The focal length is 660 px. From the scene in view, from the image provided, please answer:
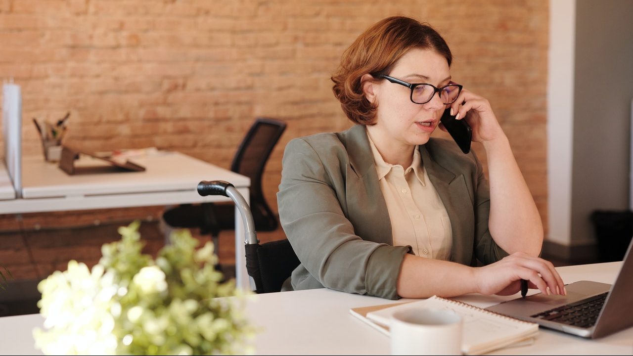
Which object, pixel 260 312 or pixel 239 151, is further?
pixel 239 151

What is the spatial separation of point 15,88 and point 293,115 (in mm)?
2040

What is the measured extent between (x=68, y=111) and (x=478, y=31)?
2741 mm

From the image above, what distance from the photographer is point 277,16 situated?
4.20 meters

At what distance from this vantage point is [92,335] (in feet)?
2.28

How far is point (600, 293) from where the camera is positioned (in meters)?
1.21

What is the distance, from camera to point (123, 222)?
4.09 meters

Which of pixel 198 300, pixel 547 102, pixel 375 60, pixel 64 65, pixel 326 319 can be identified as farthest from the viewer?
pixel 547 102

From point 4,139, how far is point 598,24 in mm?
3719

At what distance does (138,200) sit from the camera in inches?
105

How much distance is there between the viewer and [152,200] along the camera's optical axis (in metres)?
2.69

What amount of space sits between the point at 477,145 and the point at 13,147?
3.13 metres

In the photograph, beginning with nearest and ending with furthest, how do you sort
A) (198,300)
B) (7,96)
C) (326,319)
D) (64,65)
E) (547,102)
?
1. (198,300)
2. (326,319)
3. (7,96)
4. (64,65)
5. (547,102)

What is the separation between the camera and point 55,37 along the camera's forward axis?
3.85 metres

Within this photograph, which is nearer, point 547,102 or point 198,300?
point 198,300

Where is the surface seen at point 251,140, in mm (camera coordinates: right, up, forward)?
(-351, 203, 3596)

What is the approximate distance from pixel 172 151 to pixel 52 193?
1556 mm

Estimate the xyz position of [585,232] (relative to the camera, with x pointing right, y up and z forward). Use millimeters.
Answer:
(1804, -364, 4441)

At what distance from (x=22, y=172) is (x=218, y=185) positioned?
6.33ft

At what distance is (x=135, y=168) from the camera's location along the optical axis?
2980 millimetres

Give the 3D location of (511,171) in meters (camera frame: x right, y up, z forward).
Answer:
(0.47, 0.02, 1.59)

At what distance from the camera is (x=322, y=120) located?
4.37 metres

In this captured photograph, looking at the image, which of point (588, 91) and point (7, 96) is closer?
point (7, 96)
